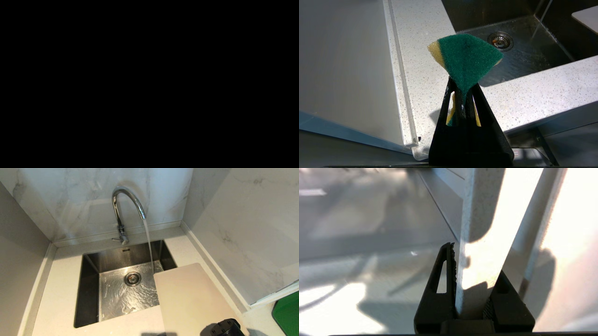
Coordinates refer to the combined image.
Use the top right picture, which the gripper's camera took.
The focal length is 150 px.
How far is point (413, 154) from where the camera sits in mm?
281

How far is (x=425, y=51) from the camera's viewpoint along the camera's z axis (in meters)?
0.39

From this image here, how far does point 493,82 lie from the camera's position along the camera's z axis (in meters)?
0.59

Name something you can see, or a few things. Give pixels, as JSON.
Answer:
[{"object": "green-and-yellow sponge", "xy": [466, 56]}]
